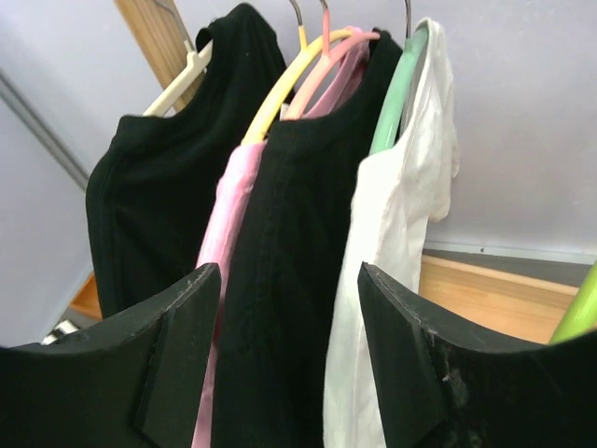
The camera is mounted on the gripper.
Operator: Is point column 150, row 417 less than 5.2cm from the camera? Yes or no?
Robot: no
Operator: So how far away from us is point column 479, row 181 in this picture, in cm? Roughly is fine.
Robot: 60cm
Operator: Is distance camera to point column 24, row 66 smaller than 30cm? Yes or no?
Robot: no
